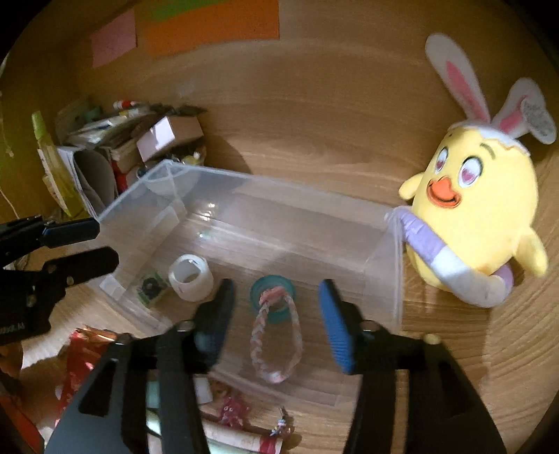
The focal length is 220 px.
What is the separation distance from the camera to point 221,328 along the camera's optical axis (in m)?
0.082

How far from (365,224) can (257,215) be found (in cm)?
11.0

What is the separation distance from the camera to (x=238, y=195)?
216 mm

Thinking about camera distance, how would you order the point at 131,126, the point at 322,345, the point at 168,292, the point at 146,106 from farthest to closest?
1. the point at 146,106
2. the point at 131,126
3. the point at 168,292
4. the point at 322,345

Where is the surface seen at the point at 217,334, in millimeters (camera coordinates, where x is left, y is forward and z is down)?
(23, 76, 40)

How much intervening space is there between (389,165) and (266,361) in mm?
270

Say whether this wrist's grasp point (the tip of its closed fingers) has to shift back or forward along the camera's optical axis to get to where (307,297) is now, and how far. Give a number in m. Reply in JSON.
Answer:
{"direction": "forward", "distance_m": 0.065}

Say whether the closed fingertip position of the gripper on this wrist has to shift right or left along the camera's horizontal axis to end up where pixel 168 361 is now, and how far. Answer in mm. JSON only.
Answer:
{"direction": "left", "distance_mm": 36}

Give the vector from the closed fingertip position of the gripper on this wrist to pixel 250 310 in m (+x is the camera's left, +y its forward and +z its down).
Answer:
(0.024, 0.055, 0.034)

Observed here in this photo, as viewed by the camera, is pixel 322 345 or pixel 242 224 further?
pixel 242 224

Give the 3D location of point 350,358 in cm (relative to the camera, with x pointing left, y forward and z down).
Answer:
(-2.7, 6.3, 4.5)

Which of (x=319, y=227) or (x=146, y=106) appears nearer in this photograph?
(x=319, y=227)

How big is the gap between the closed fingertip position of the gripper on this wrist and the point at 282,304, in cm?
4.5

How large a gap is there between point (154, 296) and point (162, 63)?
324mm

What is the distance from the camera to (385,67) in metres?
0.165

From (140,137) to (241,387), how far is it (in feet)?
1.085

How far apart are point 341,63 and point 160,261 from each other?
1.005 feet

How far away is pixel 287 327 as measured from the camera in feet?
0.569

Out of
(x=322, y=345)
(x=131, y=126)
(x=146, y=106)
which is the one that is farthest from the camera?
(x=146, y=106)

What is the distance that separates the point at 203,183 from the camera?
22.2cm

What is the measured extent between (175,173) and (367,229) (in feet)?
0.707

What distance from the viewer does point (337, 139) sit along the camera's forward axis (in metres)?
0.251

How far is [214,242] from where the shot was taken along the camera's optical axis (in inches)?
9.47

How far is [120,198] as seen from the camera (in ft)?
0.573

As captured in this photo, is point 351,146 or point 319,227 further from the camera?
point 351,146

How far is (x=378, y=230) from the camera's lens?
0.185 metres

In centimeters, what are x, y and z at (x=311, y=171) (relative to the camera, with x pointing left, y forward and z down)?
(-5.0, 29.4, -8.5)
